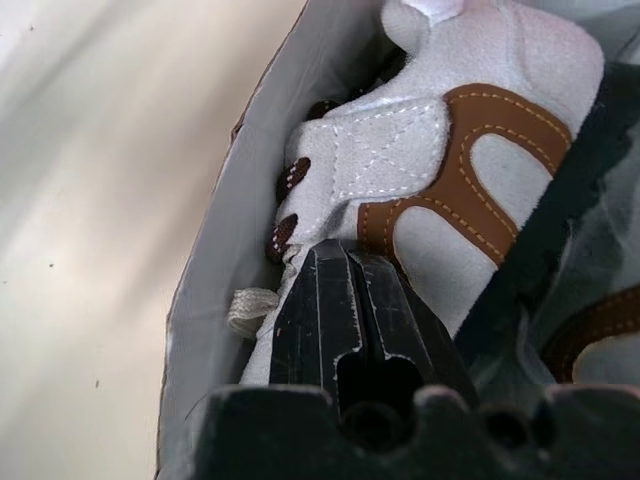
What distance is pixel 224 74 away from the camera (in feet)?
0.57

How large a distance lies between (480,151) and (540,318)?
48 millimetres

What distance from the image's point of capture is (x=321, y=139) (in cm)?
10.8

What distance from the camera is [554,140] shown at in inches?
3.48

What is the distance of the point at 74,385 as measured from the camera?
18.2 centimetres

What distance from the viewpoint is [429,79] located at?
0.09 m

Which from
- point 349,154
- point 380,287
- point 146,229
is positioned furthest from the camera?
point 146,229

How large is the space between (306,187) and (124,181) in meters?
0.12

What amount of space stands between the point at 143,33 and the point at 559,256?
194 mm

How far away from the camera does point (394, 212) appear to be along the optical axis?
9.2cm

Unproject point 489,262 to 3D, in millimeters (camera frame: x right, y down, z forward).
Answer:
(39, 5, 87)

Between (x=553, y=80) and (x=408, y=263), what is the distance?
5.3cm

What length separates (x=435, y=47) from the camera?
0.10m

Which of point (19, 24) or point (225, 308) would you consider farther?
point (19, 24)

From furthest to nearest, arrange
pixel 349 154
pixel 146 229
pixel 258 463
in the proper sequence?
pixel 146 229 → pixel 349 154 → pixel 258 463

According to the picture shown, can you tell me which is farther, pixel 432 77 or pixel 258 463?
pixel 432 77

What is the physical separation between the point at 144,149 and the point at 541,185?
0.16 metres

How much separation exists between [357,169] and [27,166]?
0.18 meters

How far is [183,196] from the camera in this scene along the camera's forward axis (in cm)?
17.5

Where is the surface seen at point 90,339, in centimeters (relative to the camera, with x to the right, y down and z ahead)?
(-10.4, 4.7, 18.2)

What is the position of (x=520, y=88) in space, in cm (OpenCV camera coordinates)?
(4.6, -3.4, 8.8)

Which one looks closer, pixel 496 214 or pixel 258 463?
pixel 258 463

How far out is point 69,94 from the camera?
0.19 meters
